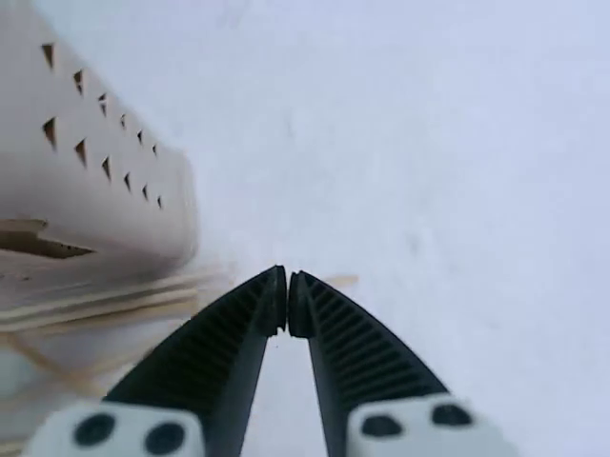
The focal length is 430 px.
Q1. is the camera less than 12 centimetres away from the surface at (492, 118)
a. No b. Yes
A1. a.

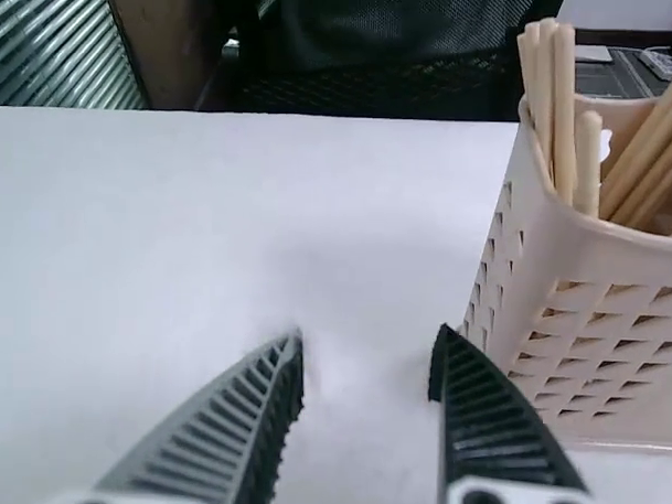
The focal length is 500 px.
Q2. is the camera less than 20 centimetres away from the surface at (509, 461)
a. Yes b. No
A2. a.

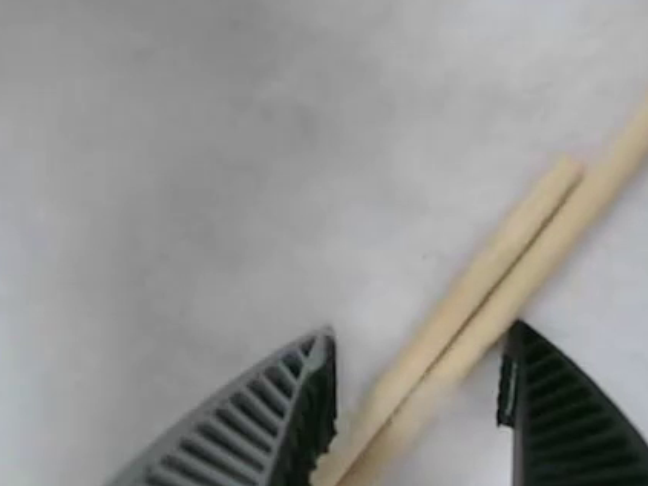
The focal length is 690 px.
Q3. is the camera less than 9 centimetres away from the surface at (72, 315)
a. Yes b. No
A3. b.

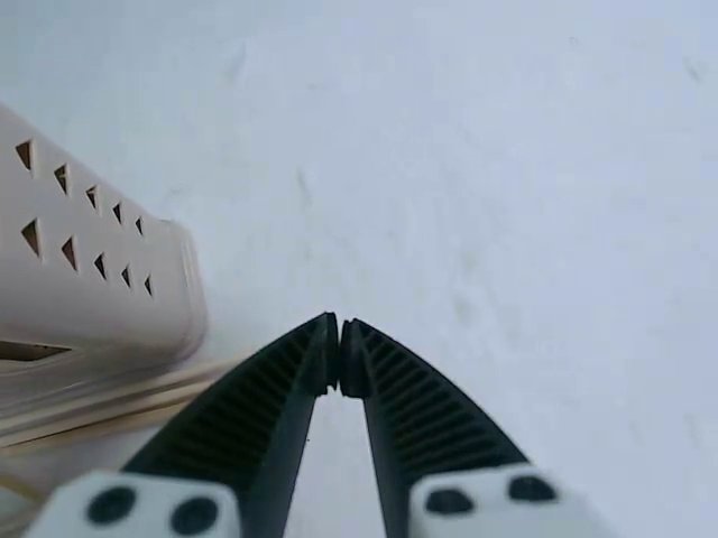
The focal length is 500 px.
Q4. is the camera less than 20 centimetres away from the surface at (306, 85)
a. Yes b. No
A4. b.

